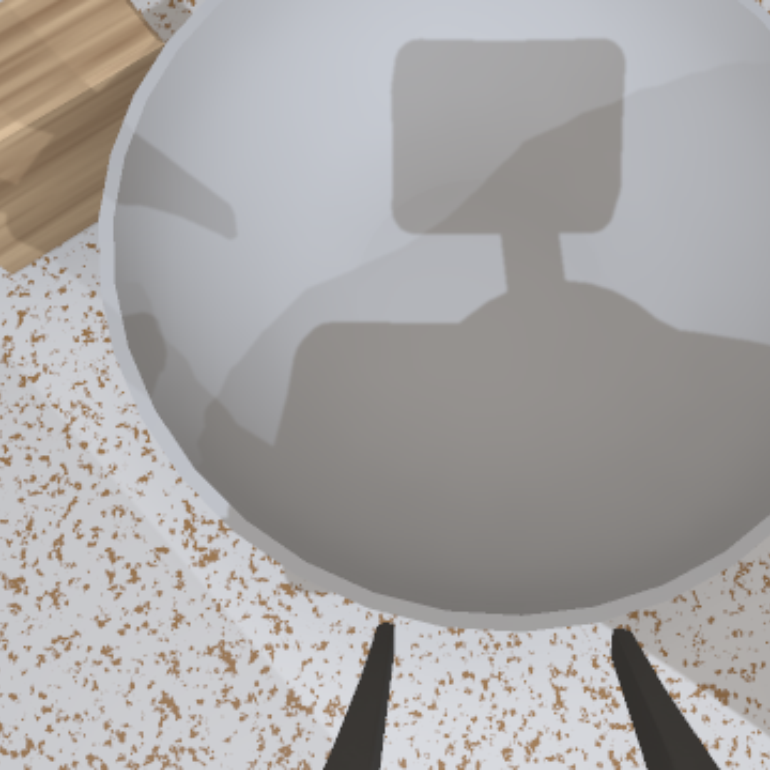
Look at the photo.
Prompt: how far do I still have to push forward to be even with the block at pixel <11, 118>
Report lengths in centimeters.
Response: 6.0 centimeters

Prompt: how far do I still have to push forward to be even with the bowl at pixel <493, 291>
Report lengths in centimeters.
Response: 9.5 centimeters

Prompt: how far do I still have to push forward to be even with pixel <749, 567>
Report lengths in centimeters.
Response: 7.1 centimeters

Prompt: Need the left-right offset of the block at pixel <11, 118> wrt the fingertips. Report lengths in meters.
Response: Left by 0.103 meters

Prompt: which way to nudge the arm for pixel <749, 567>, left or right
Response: Right

